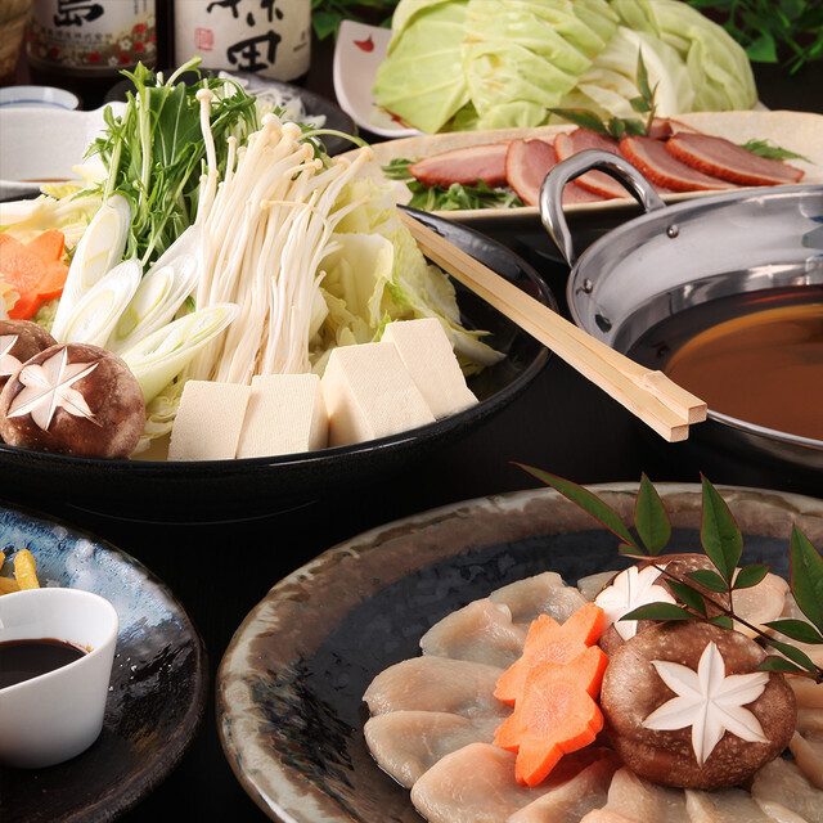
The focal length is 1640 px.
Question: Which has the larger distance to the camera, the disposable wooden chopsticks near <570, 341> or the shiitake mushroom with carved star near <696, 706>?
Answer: The disposable wooden chopsticks is more distant.

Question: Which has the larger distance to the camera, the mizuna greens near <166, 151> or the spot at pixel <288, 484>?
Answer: The mizuna greens near <166, 151> is more distant.

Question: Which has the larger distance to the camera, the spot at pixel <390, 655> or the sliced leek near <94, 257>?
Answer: The sliced leek near <94, 257> is more distant.

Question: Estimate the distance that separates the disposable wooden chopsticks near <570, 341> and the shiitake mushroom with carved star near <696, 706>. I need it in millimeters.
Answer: Around 217 mm.

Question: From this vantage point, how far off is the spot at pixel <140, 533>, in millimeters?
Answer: Roughly 721 mm from the viewpoint.

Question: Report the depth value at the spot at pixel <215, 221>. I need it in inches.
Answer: Roughly 31 in from the viewpoint.

